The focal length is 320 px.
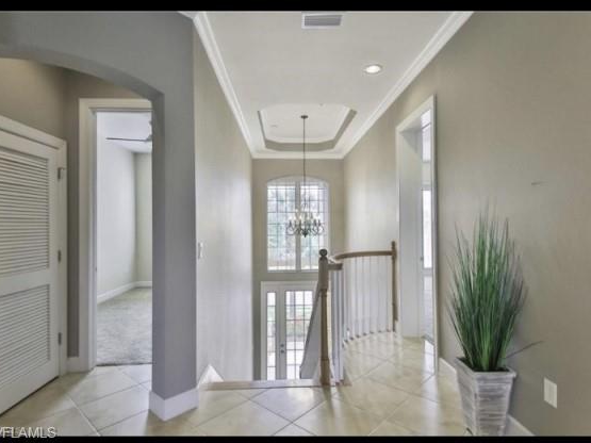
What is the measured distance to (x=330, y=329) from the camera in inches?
118

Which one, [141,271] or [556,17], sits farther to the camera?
[141,271]

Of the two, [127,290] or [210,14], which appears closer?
[210,14]

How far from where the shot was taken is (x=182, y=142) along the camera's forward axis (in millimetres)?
2287

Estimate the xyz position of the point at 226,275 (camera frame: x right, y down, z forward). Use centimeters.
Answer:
(-81, 63, 374)

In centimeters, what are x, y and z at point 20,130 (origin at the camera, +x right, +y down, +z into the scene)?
(-210, -70, 246)

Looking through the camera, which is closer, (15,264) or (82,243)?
(15,264)

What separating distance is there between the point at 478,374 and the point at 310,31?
271 centimetres

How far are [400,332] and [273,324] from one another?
413 centimetres

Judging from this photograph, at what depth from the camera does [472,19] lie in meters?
2.32

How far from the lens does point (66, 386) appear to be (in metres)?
2.67

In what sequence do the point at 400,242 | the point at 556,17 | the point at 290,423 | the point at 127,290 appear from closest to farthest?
the point at 556,17 < the point at 290,423 < the point at 400,242 < the point at 127,290

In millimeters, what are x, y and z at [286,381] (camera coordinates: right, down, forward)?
(-71, 1336, 2667)

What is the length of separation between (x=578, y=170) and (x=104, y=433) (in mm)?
3040

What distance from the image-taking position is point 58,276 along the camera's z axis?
2.83 m

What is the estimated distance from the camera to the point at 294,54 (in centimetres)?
300

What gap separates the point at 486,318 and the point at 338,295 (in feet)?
4.65

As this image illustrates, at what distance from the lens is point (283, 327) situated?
7373mm

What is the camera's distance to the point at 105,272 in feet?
20.5

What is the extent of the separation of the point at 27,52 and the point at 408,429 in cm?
314

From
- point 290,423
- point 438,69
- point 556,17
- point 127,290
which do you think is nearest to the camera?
point 556,17

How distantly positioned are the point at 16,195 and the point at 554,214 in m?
3.58

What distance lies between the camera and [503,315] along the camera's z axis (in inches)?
72.2
